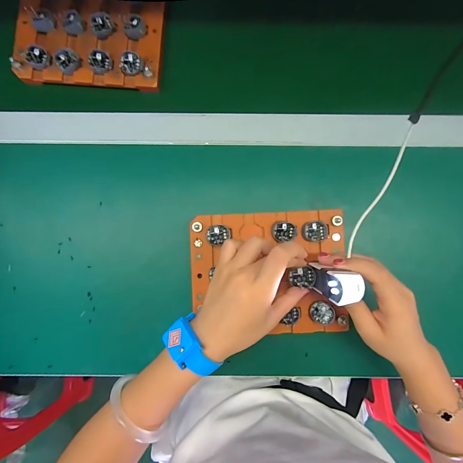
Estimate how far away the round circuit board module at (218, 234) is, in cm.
34.9
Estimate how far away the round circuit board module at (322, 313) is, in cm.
34.7
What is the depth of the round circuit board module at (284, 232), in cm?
34.8
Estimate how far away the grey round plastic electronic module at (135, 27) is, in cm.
36.9
